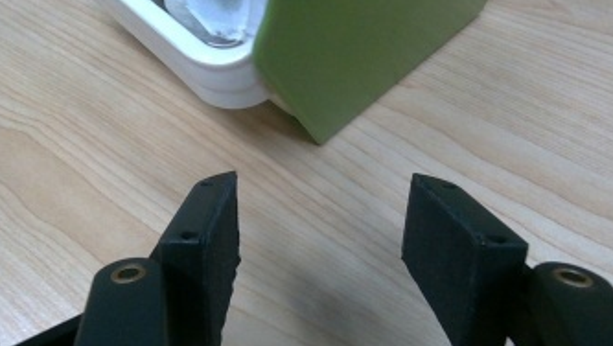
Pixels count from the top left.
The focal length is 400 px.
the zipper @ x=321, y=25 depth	Not in the image.
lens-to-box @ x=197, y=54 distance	11.0 centimeters.
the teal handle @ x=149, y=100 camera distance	Not in view.
